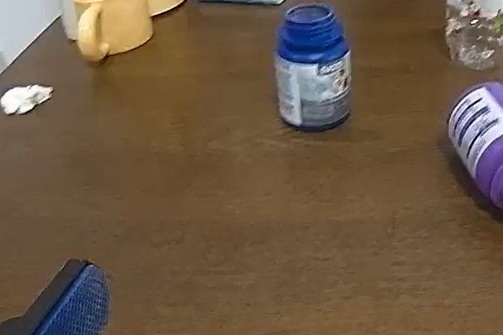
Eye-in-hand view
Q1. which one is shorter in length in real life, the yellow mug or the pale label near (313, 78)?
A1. the pale label

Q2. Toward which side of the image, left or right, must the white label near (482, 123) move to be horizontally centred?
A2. left

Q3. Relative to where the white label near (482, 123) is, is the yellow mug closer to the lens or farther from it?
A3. farther

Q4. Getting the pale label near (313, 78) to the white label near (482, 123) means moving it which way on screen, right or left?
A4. right

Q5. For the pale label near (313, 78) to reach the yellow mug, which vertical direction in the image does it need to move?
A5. up

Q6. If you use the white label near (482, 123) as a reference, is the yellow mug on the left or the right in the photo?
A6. left

